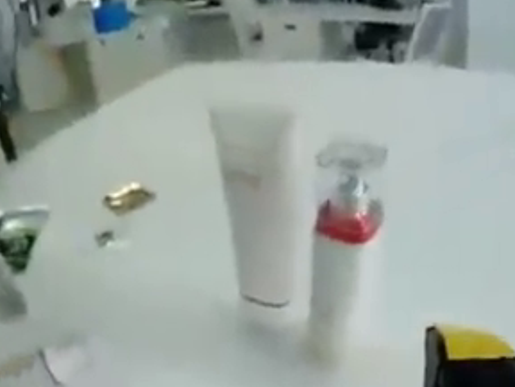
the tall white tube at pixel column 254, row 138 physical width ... 49 mm.
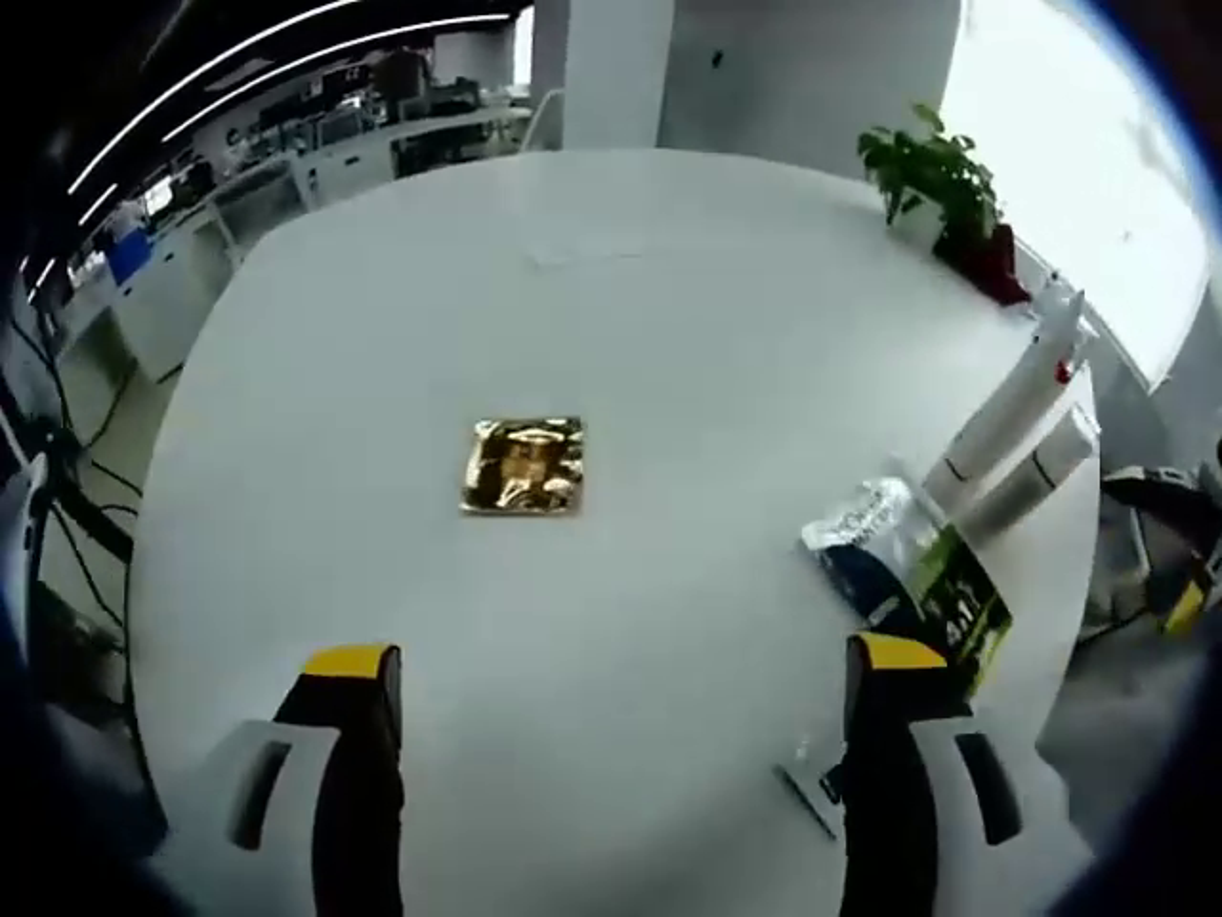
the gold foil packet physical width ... 64 mm.
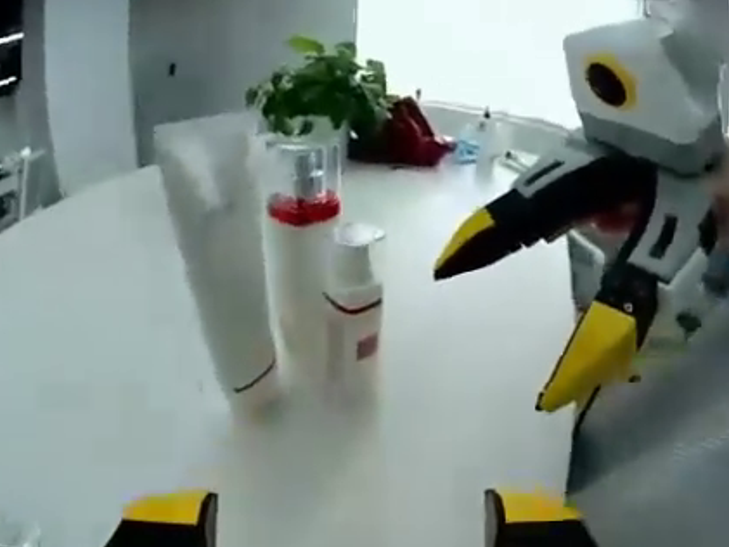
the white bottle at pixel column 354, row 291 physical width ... 31 mm.
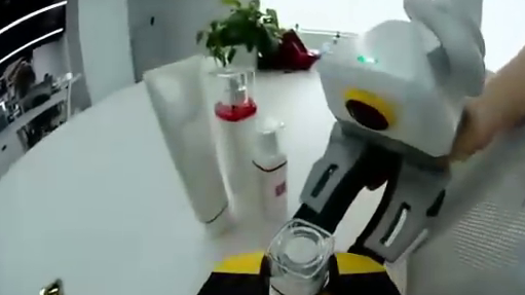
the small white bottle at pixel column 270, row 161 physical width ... 30 mm.
